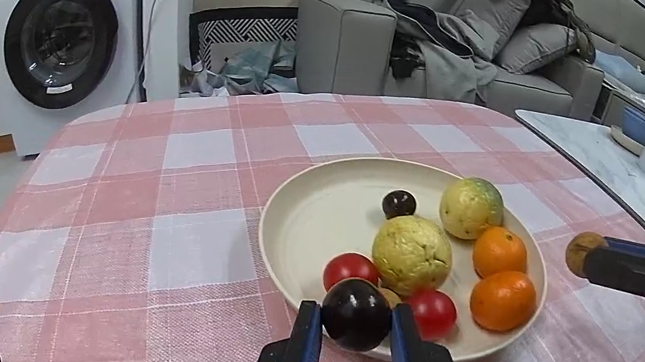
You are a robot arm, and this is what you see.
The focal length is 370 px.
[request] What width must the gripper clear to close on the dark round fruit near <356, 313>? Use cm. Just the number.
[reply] 2.5
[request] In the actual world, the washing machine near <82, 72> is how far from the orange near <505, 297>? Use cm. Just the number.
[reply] 134.0
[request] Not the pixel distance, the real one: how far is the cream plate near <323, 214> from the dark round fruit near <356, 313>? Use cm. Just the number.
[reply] 16.8
